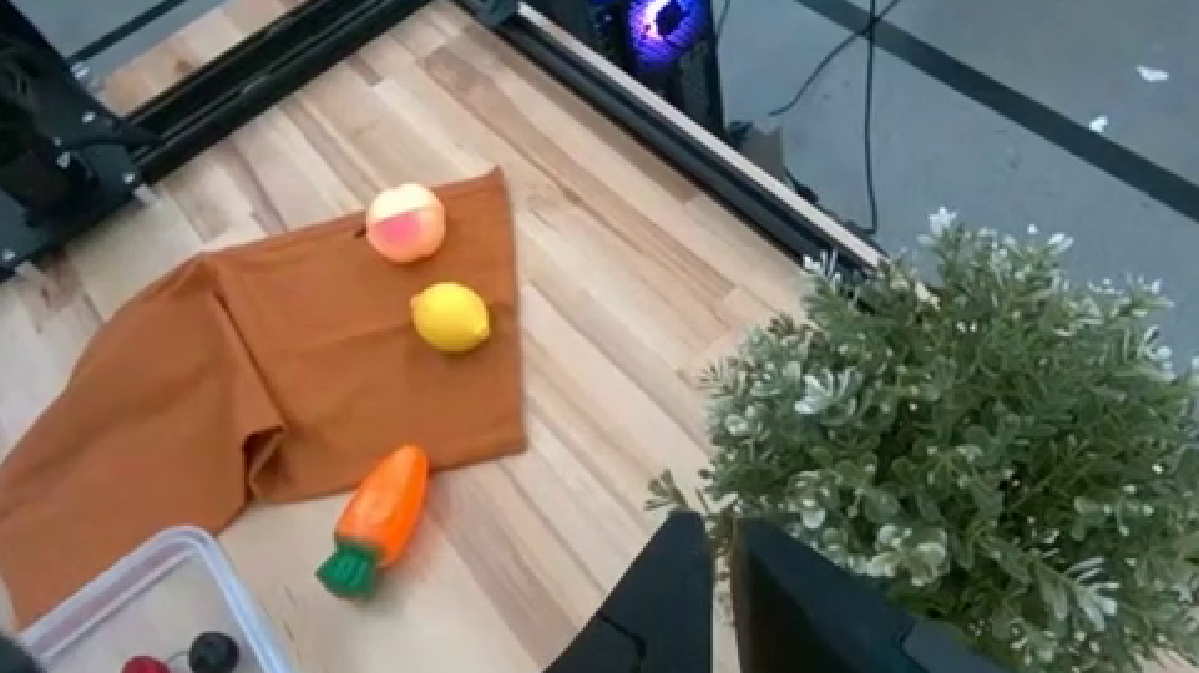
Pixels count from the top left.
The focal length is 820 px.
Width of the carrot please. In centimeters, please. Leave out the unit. 3.8
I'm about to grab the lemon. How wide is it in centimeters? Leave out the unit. 4.3
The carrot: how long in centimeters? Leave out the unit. 9.0
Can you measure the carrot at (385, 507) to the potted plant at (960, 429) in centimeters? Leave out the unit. 31.5
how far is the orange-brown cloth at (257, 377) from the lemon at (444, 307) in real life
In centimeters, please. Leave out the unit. 12.8
